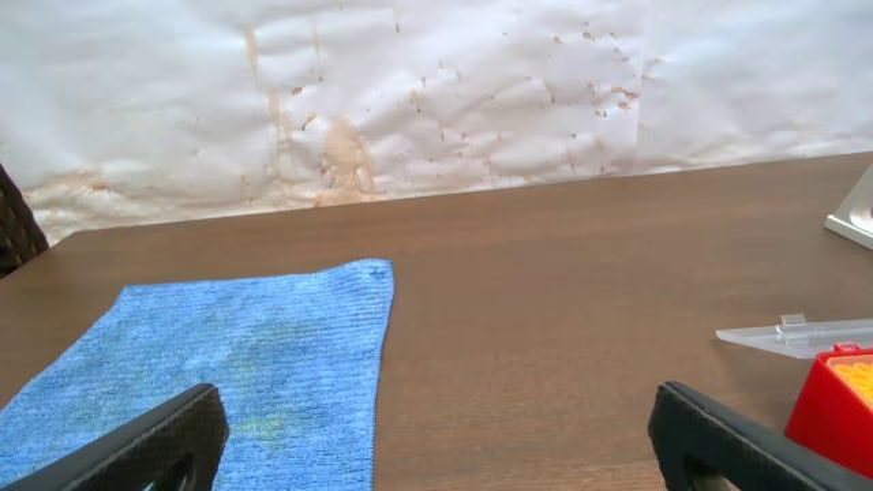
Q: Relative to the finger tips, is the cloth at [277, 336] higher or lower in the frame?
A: In the frame, the cloth at [277, 336] appears higher than the finger tips.
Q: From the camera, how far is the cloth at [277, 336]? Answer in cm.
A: Close to 38.1 centimetres.
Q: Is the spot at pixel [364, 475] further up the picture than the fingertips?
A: No.
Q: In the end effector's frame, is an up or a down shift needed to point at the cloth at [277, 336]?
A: The gripper should go down.
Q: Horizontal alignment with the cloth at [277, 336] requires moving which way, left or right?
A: Easy: left.
